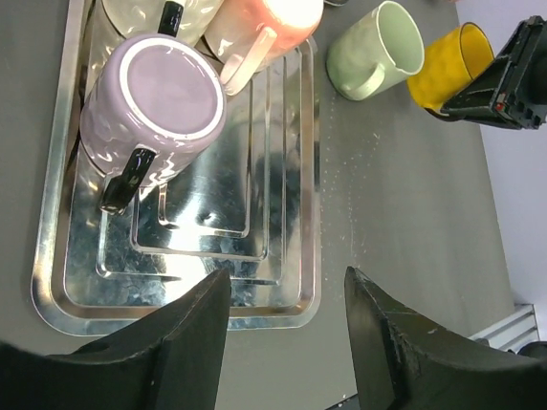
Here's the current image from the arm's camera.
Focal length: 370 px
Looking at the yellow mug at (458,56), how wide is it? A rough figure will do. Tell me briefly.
The width across the yellow mug at (458,56) works out to 70 mm.
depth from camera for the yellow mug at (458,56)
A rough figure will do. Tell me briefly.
The yellow mug at (458,56) sits 442 mm from the camera.
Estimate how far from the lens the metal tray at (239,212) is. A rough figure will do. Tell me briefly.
The metal tray at (239,212) sits 362 mm from the camera.
